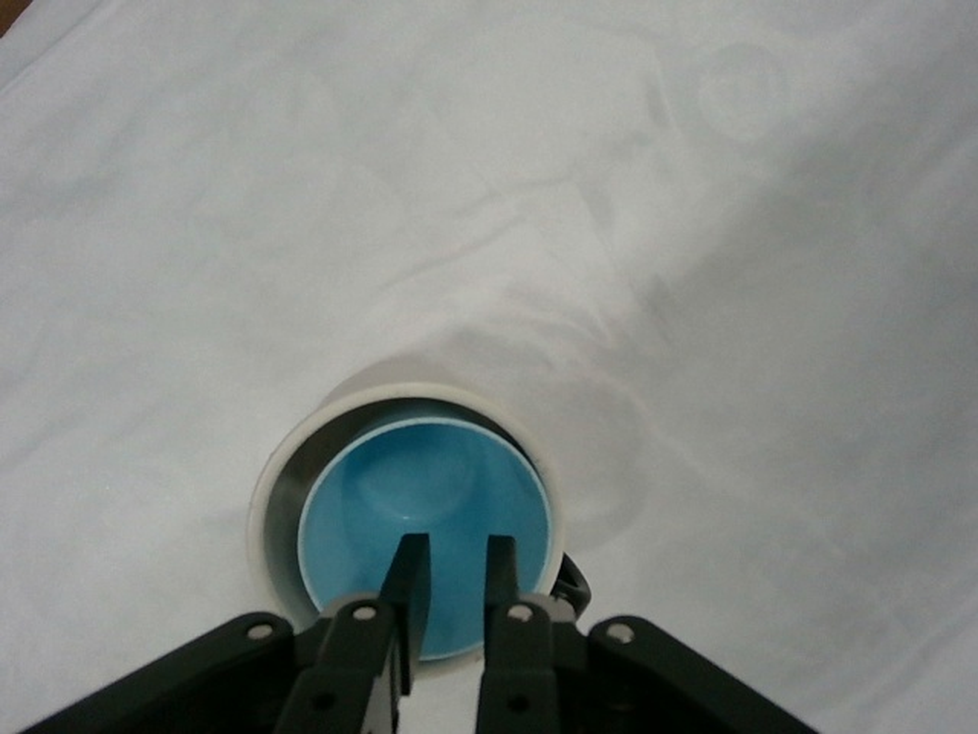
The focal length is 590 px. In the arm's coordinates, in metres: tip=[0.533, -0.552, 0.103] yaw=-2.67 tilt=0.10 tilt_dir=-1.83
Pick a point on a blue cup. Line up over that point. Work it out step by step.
Blue cup: pixel (430, 473)
Spot straight below the gripper: (456, 535)
Offset right in the picture ≈ -0.009 m
Offset up in the picture ≈ 0.022 m
Picture right, in the arm's axes = (cos(yaw), sin(yaw)) = (cos(-2.67), sin(-2.67)) = (-0.891, -0.454)
Picture up, in the arm's axes = (-sin(yaw), cos(yaw)) = (0.454, -0.891)
Move = offset right · picture right + offset up · picture up = -0.009 · (-0.891, -0.454) + 0.022 · (0.454, -0.891) = (0.018, -0.016) m
New position = tip + move = (0.533, -0.552) + (0.018, -0.016) = (0.551, -0.568) m
Distance to move = √(0.018² + (-0.016)²) = 0.024 m
Lined up before the move (within 0.02 m)? 0.024 ≥ 0.02, so no
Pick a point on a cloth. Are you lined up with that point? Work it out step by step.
Cloth: pixel (677, 225)
Spot straight below the gripper: (456, 535)
Offset right in the picture ≈ 0.099 m
Offset up in the picture ≈ 0.124 m
Picture right, in the arm's axes = (cos(yaw), sin(yaw)) = (cos(-2.67), sin(-2.67)) = (-0.891, -0.454)
Picture up, in the arm's axes = (-sin(yaw), cos(yaw)) = (0.454, -0.891)
Move = offset right · picture right + offset up · picture up = 0.099 · (-0.891, -0.454) + 0.124 · (0.454, -0.891) = (-0.032, -0.155) m
New position = tip + move = (0.533, -0.552) + (-0.032, -0.155) = (0.501, -0.707) m
Distance to move = √((-0.032)² + (-0.155)²) = 0.158 m
Lined up (within 0.02 m)? 0.158 ≥ 0.02, so no
